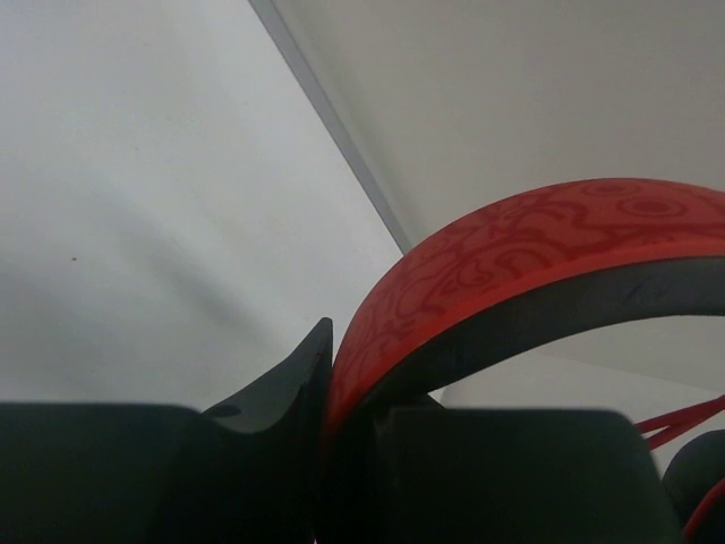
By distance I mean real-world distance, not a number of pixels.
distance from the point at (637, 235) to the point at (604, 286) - 9mm.
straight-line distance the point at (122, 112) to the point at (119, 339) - 170mm.
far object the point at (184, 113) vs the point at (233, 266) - The point at (233, 266).
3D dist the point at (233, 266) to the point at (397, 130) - 241mm.
